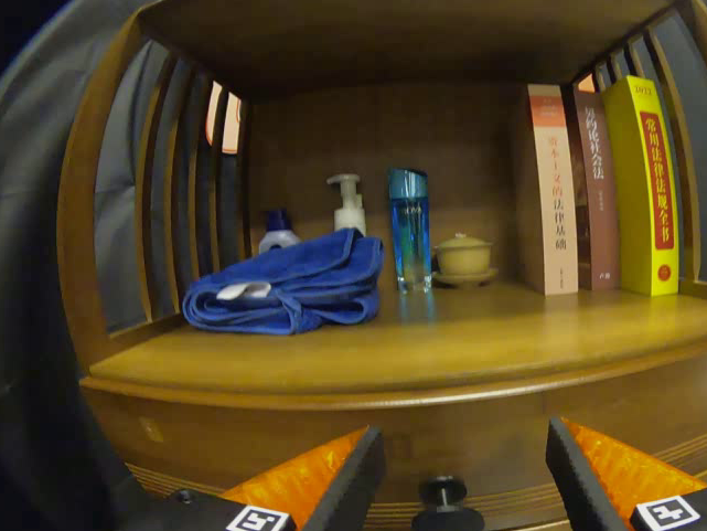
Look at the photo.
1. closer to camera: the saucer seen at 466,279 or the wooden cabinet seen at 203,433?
the wooden cabinet
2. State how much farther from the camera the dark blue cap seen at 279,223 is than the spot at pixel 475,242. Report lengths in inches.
about 3.5 inches
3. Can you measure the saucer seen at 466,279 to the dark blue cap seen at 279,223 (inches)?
about 11.0 inches
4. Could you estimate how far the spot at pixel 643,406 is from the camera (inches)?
about 5.7 inches
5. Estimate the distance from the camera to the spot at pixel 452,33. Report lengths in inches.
about 13.9 inches
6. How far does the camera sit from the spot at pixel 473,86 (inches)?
about 19.6 inches
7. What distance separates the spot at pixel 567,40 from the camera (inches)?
about 12.7 inches
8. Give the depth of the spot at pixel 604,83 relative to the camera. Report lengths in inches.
about 13.9 inches
